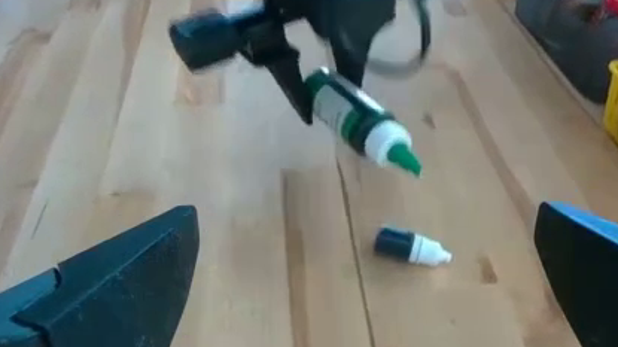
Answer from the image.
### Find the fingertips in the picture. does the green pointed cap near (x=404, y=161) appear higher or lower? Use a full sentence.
In the picture, the green pointed cap near (x=404, y=161) appears higher than the fingertips.

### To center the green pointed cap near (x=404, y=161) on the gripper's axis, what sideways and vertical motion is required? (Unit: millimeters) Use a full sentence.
The in-plane displacement from the gripper axis to the green pointed cap near (x=404, y=161) amounts to 33 millimeters right and 59 millimeters down.

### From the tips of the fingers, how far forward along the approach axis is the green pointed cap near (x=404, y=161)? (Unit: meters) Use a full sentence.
For the fingertips to be even with the green pointed cap near (x=404, y=161), the arm must advance 0.185 meters.

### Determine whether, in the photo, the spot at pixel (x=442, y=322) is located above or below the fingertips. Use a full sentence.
In the photo, the spot at pixel (x=442, y=322) is below the fingertips.

